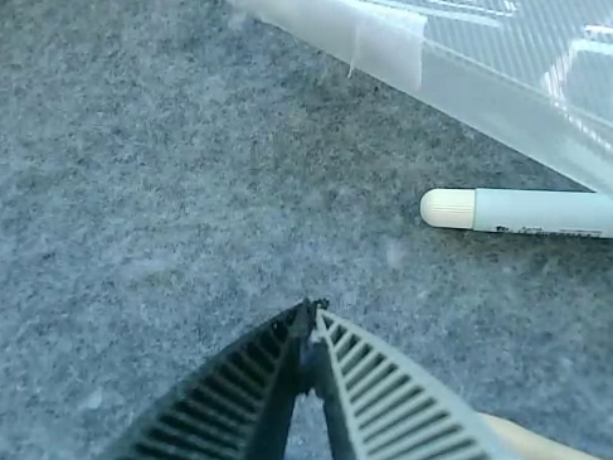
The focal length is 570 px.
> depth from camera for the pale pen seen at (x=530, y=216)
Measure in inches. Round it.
about 7 inches
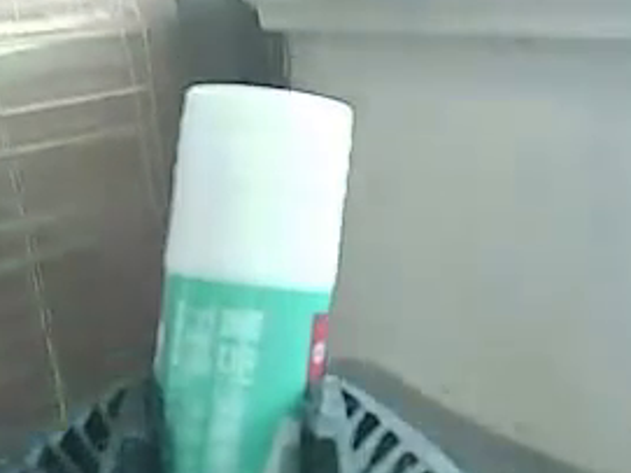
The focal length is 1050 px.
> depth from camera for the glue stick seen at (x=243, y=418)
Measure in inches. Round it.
about 5 inches
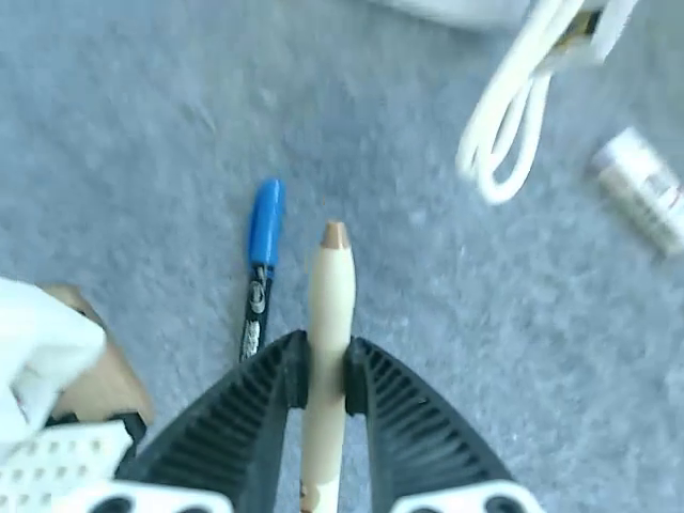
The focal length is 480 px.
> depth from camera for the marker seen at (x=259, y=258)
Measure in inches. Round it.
about 9 inches
